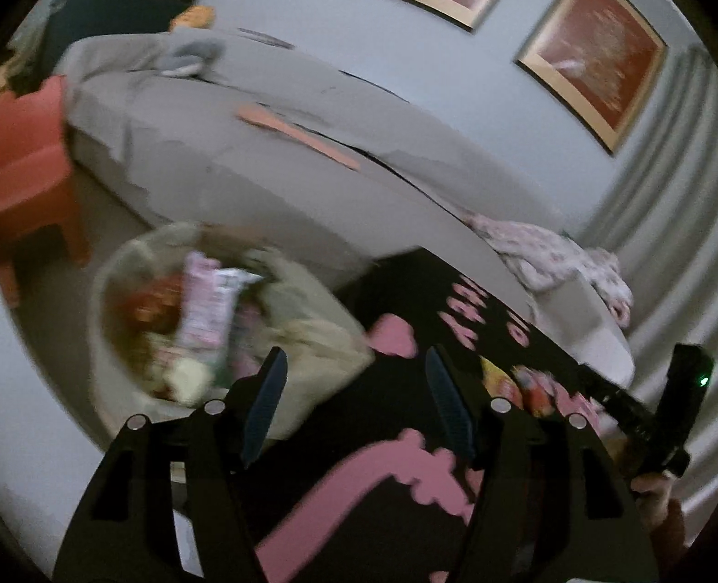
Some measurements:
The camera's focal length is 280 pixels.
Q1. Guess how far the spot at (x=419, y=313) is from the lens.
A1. 40 centimetres

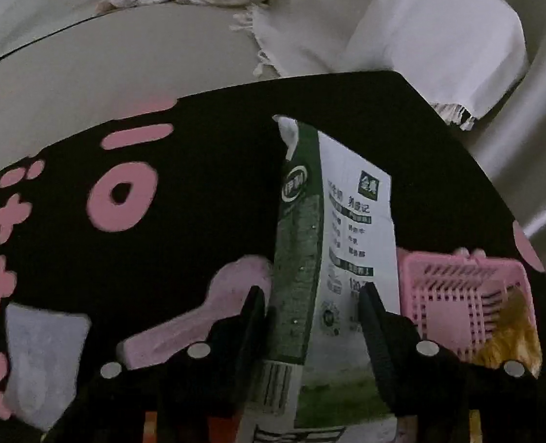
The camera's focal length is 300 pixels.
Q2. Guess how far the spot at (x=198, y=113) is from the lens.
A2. 23 centimetres

